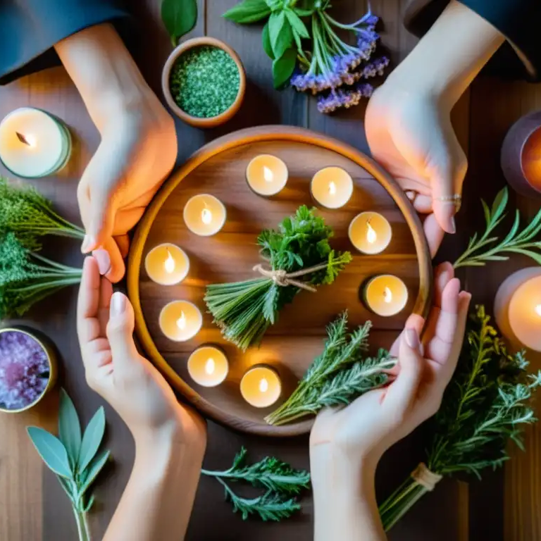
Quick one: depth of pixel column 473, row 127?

76.3 centimetres.

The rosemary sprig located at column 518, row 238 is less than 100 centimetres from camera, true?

Yes.

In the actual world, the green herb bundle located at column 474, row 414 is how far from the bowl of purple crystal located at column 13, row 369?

43.1 centimetres.

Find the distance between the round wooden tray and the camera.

71.0 centimetres.

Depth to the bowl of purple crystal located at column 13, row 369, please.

72.3 centimetres.

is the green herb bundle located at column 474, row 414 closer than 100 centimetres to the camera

Yes.

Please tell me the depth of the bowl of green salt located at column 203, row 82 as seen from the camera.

72.0 centimetres.

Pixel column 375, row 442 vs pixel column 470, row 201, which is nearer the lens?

Pixel column 375, row 442.

